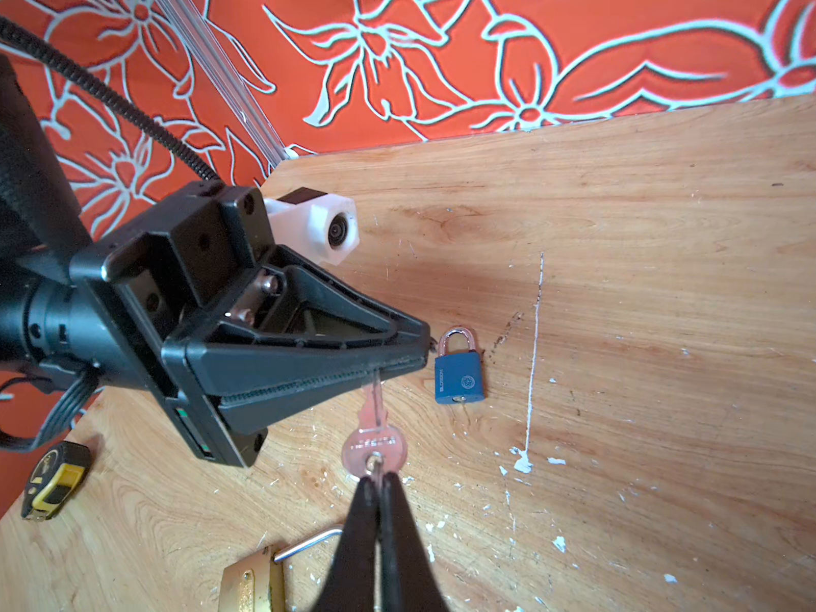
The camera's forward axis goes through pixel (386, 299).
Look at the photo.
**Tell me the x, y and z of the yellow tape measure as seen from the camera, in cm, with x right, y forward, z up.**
-36.3, 39.3, -18.3

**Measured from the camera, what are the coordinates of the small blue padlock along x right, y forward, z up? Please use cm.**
6.5, 27.5, -5.3

